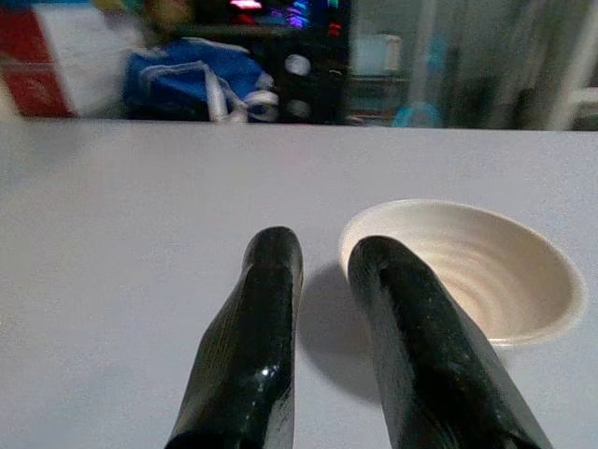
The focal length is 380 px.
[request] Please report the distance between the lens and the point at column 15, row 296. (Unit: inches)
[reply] About 11.8 in.
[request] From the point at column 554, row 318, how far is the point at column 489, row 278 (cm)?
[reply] About 5.8 cm.
